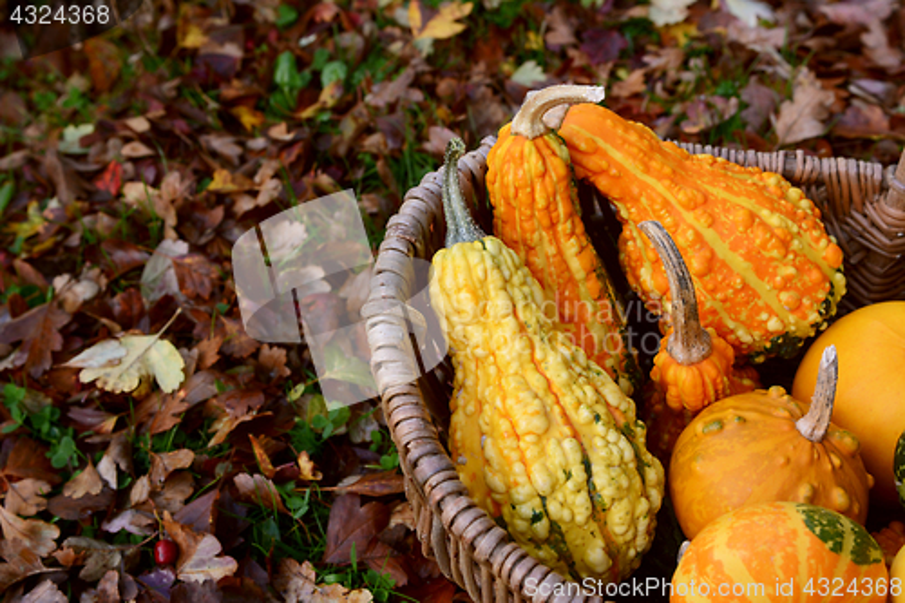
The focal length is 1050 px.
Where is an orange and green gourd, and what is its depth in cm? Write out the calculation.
Location: (538, 411)
Edges: (447, 151), (618, 578)
Span in the image = √((618 - 447)² + (578 - 151)²) = 460 px
Actual span ≈ 17.9 cm
Depth = focal length × actual span / span in the image = 1050 × 17.9 / 460 = 40.9 cm
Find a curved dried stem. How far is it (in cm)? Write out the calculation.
Location: (681, 299)
Edges: (656, 221), (695, 363)
Span in the image = √((695 - 656)² + (363 - 221)²) = 147 px
Actual span ≈ 5.9 cm
Depth = focal length × actual span / span in the image = 1050 × 5.9 / 147 = 42.1 cm
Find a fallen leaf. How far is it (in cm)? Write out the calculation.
Location: (131, 363)
Edges: (64, 364), (183, 361)
Span in the image = √((183 - 64)² + (364 - 361)²) = 119 px
Actual span ≈ 6.3 cm
Depth = focal length × actual span / span in the image = 1050 × 6.3 / 119 = 55.6 cm
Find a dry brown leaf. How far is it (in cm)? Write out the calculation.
Location: (804, 111)
Edges: (786, 143), (817, 80)
Span in the image = √((817 - 786)² + (143 - 80)²) = 70 px
Actual span ≈ 4.2 cm
Depth = focal length × actual span / span in the image = 1050 × 4.2 / 70 = 63.0 cm
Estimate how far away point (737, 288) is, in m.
0.456
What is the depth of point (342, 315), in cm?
57.0
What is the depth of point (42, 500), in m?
0.515
